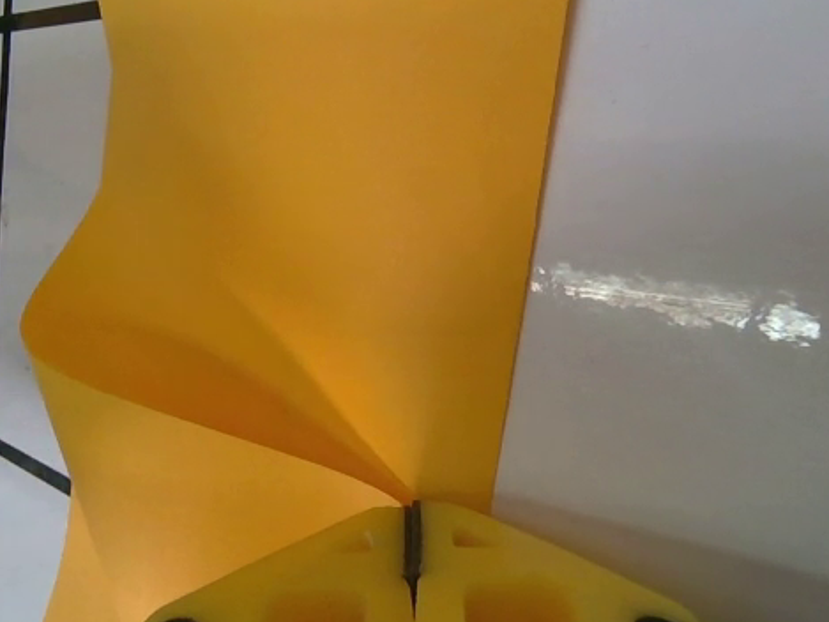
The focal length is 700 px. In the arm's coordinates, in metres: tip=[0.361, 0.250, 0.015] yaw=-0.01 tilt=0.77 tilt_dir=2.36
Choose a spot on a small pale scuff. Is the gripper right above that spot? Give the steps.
Small pale scuff: at (692, 306)
Where the gripper would land: (429, 538)
Error right in the picture: about 0.036 m
Error up in the picture: about 0.031 m
Picture right, in the arm's axes = (cos(yaw), sin(yaw)) = (cos(-0.01), sin(-0.01)) = (1.000, -0.010)
Picture up, in the arm's axes = (-sin(yaw), cos(yaw)) = (0.010, 1.000)
Move = error right * picture right + error up * picture up = 0.036 * (1.000, -0.010) + 0.031 * (0.010, 1.000) = (0.036, 0.031) m
Target = tip + move = (0.361, 0.250) + (0.036, 0.031) = (0.397, 0.281) m
Distance to move = sqrt(0.036^2 + 0.031^2) = 0.048 m
Lined up (within 0.02 m)? 0.048 >= 0.02, so no
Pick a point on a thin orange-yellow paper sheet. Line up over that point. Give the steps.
Thin orange-yellow paper sheet: at (271, 324)
Where the gripper would land: (429, 538)
Error right in the picture: about -0.026 m
Error up in the picture: about 0.030 m
Picture right, in the arm's axes = (cos(yaw), sin(yaw)) = (cos(-0.01), sin(-0.01)) = (1.000, -0.010)
Picture up, in the arm's axes = (-sin(yaw), cos(yaw)) = (0.010, 1.000)
Move = error right * picture right + error up * picture up = -0.026 * (1.000, -0.010) + 0.030 * (0.010, 1.000) = (-0.026, 0.030) m
Target = tip + move = (0.361, 0.250) + (-0.026, 0.030) = (0.335, 0.280) m
Distance to move = sqrt((-0.026)^2 + 0.030^2) = 0.040 m
Already lined up (within 0.02 m)? 0.040 >= 0.02, so no
